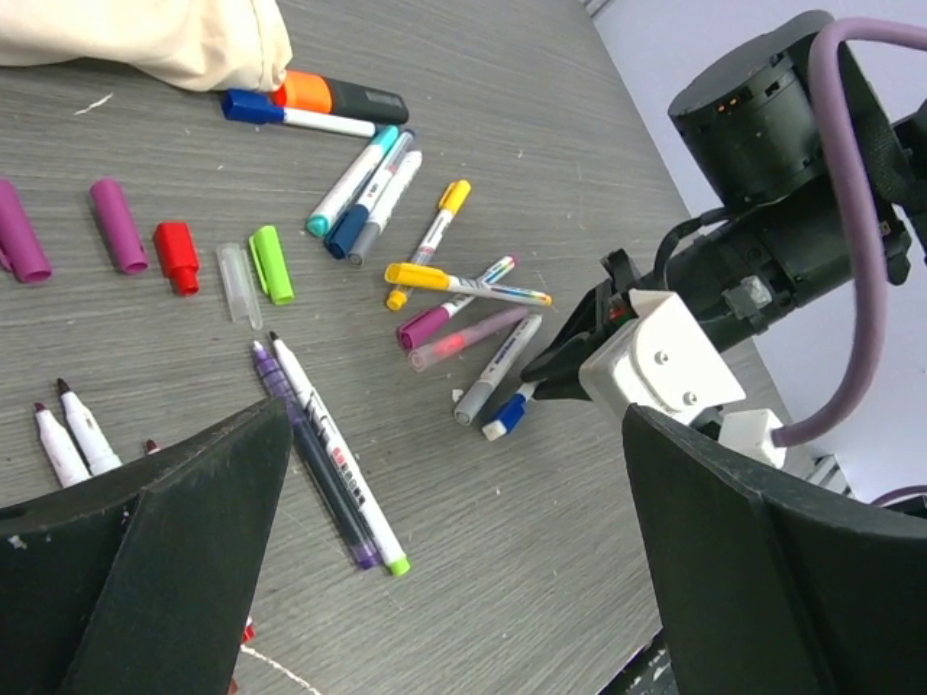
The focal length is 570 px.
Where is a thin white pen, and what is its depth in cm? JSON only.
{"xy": [336, 448], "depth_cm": 27.3}
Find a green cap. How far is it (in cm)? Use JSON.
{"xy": [265, 242], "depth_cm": 29.2}
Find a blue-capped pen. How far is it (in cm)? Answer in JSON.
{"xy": [510, 413], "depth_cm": 34.7}
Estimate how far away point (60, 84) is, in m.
0.265
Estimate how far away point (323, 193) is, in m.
0.345
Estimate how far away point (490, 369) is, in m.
0.367
